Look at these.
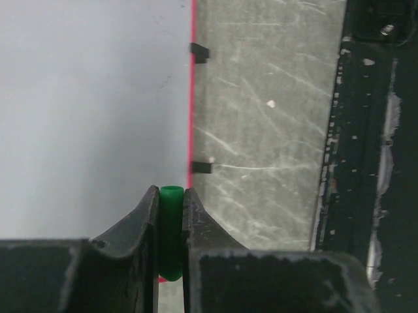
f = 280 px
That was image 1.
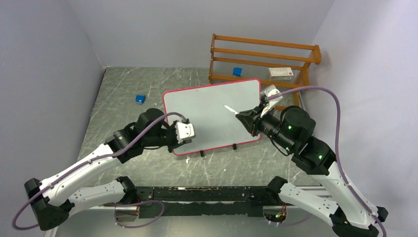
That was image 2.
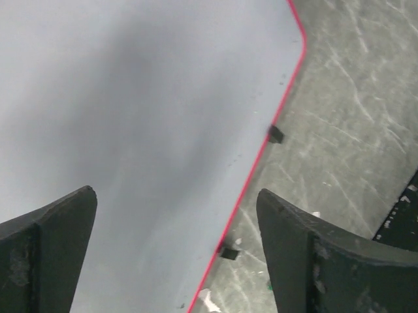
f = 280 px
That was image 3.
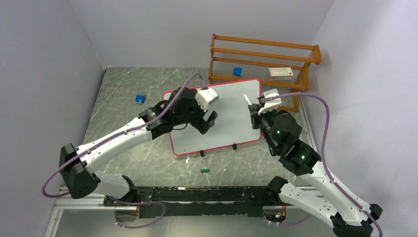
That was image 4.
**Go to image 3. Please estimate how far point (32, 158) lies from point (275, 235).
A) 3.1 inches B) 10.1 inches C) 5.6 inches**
C

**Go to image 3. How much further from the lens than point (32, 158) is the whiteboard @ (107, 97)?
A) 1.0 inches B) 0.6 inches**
A

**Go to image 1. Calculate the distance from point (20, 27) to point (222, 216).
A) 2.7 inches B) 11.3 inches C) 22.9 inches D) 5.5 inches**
B

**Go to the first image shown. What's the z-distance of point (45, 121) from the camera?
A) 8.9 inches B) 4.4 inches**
A

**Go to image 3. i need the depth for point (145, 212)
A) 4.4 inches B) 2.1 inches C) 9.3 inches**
C

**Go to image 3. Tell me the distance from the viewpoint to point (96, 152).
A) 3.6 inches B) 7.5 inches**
B

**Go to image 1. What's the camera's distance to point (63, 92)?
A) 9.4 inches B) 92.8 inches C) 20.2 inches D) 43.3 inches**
A

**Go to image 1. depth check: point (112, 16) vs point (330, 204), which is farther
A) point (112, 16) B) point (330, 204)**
B

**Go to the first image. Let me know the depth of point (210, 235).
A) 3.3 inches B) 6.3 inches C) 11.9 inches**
A

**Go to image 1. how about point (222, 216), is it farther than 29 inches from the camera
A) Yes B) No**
B

